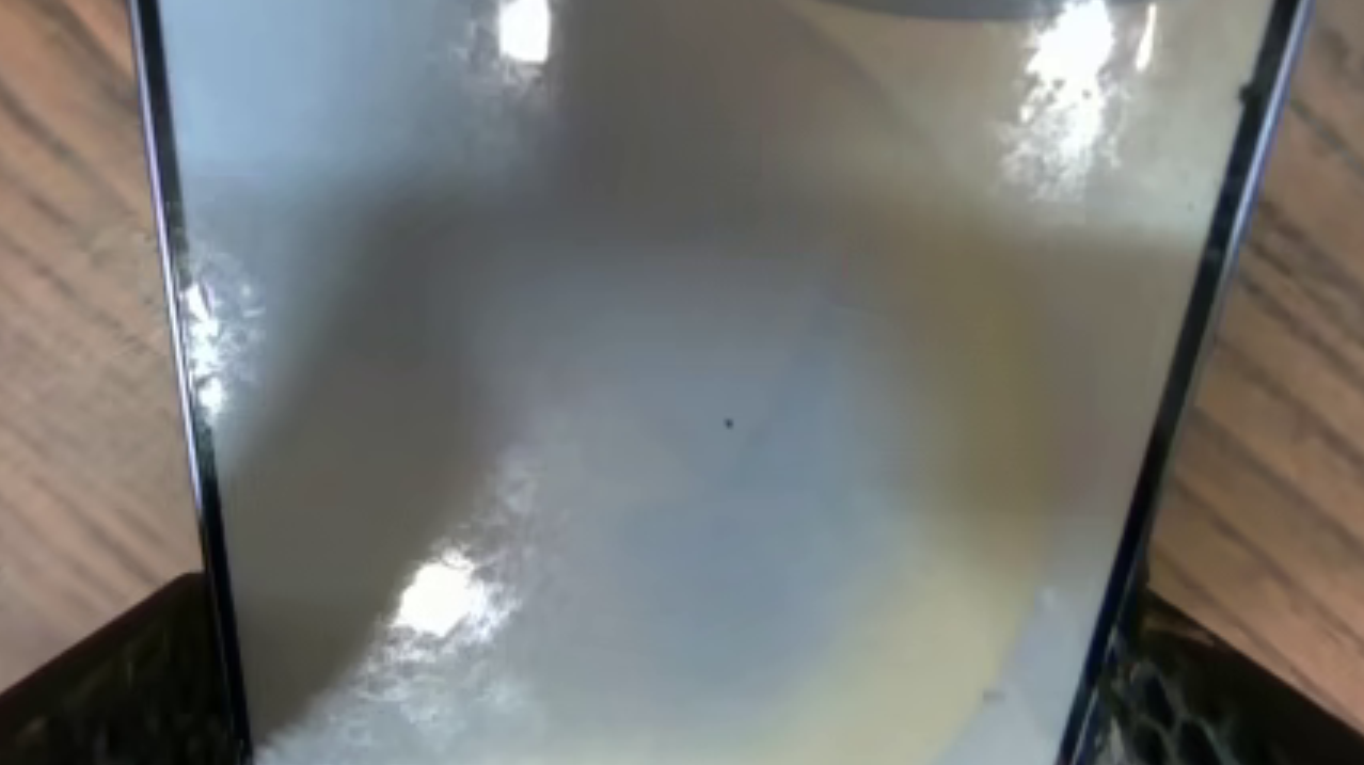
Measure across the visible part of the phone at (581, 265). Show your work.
Actual span ≈ 7.9 cm
Opposite edges: (164, 265), (1227, 265)
Span in pixels = 1227 - 164 = 1063 px
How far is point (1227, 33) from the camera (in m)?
0.07
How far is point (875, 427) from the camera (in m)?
0.08
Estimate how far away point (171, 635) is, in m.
0.08
